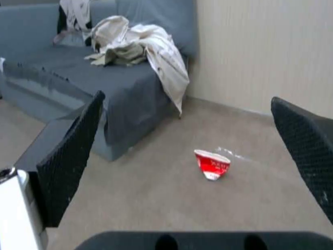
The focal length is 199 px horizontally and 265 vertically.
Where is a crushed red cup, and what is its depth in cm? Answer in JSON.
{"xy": [212, 163], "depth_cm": 84.3}
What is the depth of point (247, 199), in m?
0.757
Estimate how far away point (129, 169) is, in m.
0.921
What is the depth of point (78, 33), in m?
1.693
